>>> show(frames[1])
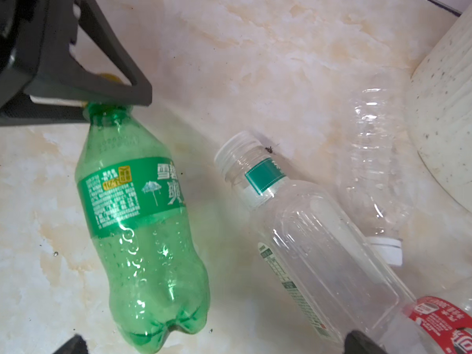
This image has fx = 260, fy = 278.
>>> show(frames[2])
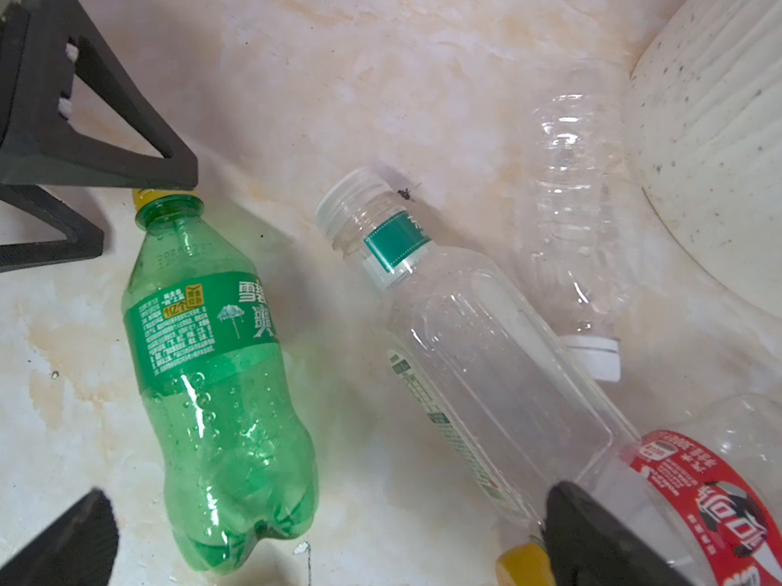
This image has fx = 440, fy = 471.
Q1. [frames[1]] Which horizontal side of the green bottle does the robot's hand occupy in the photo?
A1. right

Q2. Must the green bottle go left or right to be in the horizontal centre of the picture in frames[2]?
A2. right

